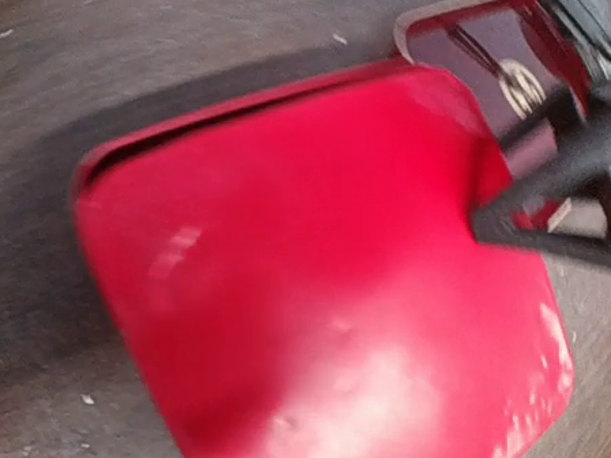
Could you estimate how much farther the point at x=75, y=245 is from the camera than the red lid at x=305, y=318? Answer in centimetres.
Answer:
4.3 cm
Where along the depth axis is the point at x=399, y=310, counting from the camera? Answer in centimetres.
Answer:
16.4 cm
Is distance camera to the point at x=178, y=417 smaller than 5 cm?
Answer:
no
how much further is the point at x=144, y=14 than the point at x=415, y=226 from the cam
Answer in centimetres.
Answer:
5.9 cm
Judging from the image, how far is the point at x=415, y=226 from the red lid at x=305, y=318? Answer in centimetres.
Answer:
5.8 cm
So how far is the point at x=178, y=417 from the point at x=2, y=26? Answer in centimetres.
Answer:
23.0 cm
